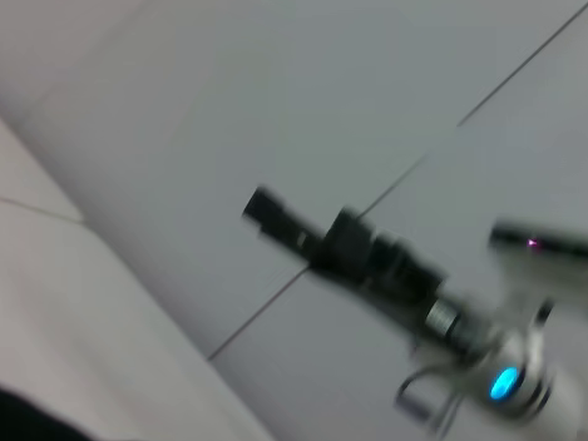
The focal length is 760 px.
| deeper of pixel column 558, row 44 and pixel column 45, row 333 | Pixel column 558, row 44 |
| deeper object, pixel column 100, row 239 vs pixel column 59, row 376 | Pixel column 100, row 239 |
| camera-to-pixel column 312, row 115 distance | 91.2 centimeters |
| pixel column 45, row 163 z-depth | 95.7 centimeters |
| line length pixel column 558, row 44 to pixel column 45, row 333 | 63.9 centimeters |
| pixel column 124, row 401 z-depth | 58.1 centimeters |
